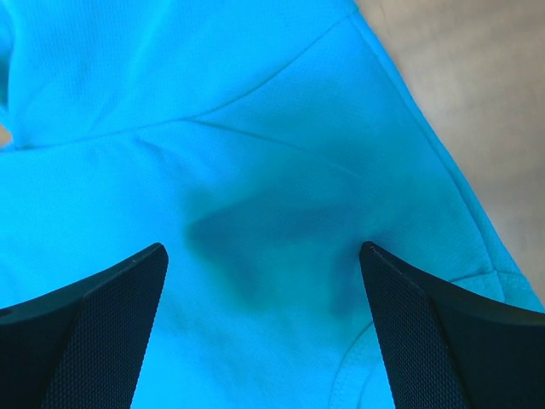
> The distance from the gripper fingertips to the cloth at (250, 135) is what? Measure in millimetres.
About 51 millimetres straight-line.
